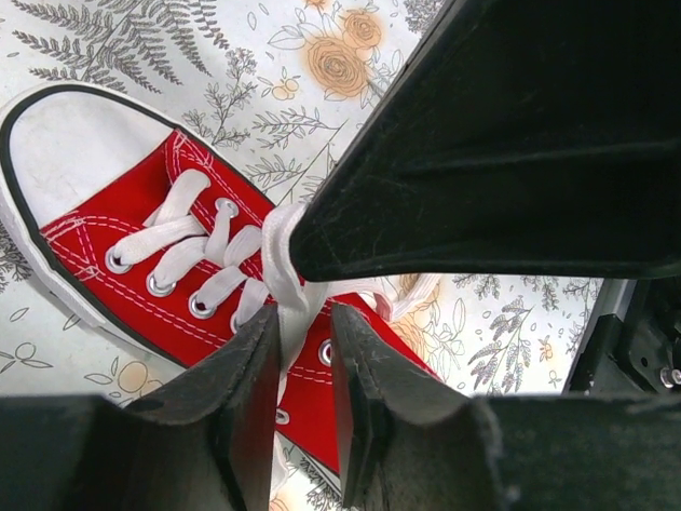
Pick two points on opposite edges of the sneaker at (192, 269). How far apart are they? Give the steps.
Actual size ≈ 8.2 cm
Endpoints: (142, 346), (250, 183)
Apparent size = √((250 - 142)² + (346 - 183)²) = 196 px
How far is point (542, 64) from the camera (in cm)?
8.2
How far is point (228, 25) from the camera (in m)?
0.27
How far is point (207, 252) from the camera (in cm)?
16.8
